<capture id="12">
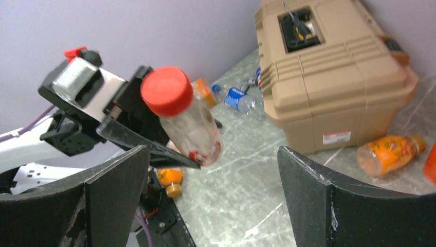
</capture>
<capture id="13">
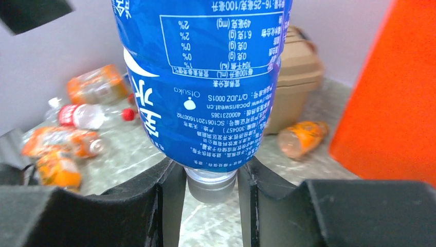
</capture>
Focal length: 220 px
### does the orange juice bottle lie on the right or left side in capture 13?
right

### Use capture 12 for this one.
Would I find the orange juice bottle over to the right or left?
right

